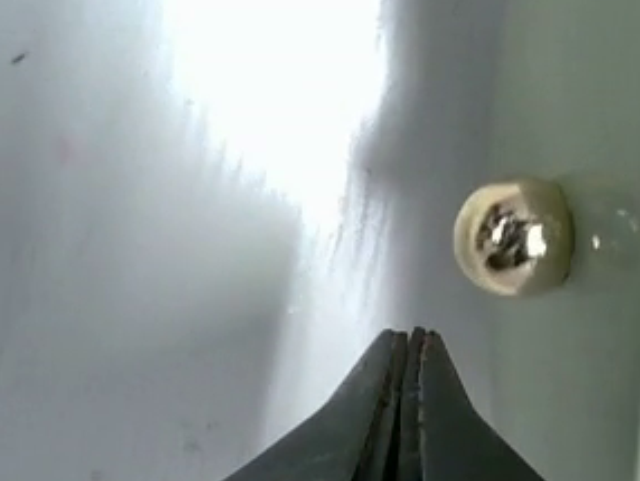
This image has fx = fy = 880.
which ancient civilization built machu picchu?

the inca built machu picchu.

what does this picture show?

a close-up of a shiny pale surface with a round cream-coloured knob-like thing on the right and dark gripper jaws at the bottom.

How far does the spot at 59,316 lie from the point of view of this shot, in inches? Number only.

8.0

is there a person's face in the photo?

no, there's no face in it.

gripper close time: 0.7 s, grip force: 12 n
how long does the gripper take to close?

it takes 0.7 s to close.

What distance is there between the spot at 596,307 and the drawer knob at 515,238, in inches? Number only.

0.7

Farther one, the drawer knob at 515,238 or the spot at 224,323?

spot at 224,323

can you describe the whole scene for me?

a smooth grey-white surface fills most of the view, with a very bright patch of glare near the top. on the right, a greenish-grey strip runs down the side next to a round, pale knob-like object with a dark, shiny middle. the pointed dark jaws of a gripper come up from the bottom edge.

